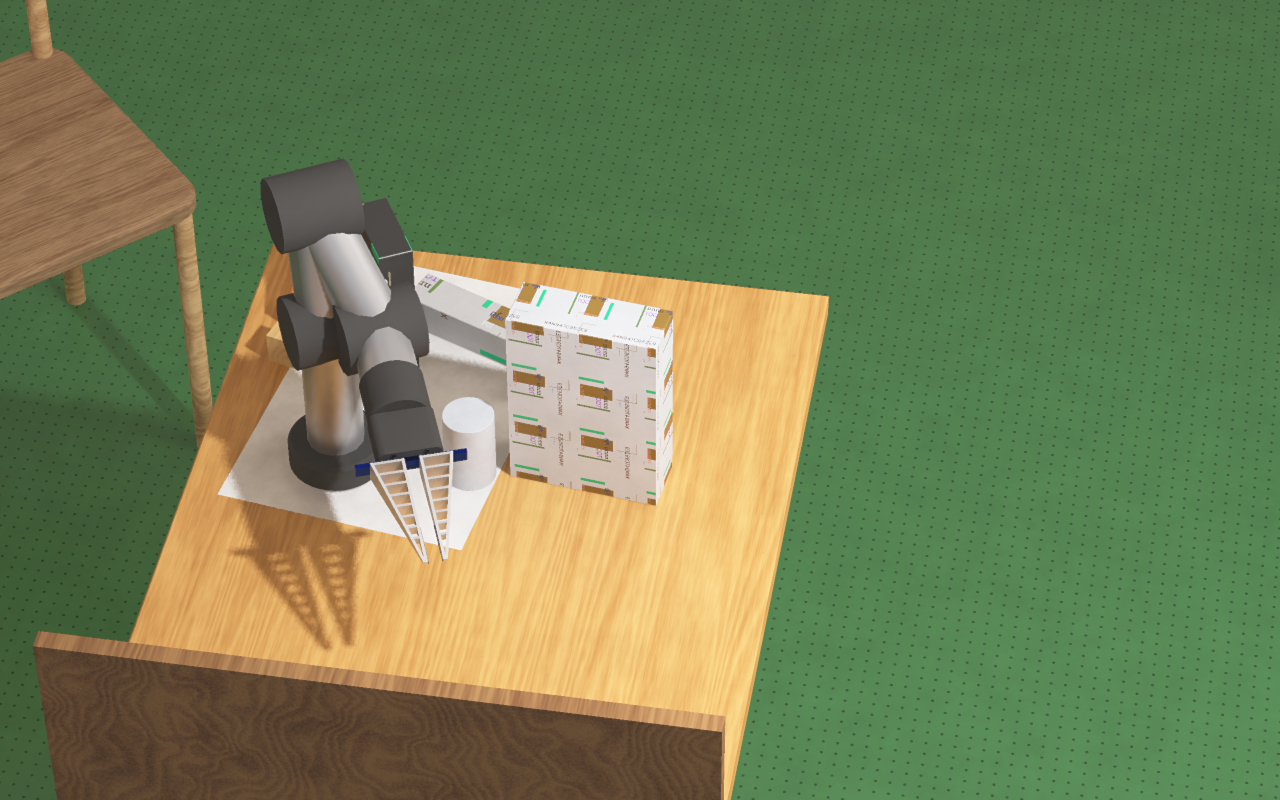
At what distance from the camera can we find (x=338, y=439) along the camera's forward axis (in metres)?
4.137

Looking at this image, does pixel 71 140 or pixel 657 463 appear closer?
pixel 657 463

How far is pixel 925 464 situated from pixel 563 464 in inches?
55.35

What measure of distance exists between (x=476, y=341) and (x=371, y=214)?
0.196 m

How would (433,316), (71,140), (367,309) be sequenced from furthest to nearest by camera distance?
(71,140) → (433,316) → (367,309)

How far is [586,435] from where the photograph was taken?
4.104 meters

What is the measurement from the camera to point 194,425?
5525mm

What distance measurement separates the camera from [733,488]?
4.165 metres

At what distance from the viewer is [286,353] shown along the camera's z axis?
4.293 meters

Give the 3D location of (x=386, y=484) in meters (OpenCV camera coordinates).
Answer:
(-0.255, 0.085, 3.900)

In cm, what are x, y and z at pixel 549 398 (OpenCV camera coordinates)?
(-9.5, -0.2, 408.3)

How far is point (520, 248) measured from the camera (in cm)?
580.4

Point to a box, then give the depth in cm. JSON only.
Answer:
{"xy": [590, 392], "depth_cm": 405.9}

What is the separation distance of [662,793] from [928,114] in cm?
253.1

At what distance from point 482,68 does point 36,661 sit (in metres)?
2.563

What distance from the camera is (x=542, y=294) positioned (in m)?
4.052

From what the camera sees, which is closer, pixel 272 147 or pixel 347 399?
pixel 347 399

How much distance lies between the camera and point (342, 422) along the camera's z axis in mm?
4121
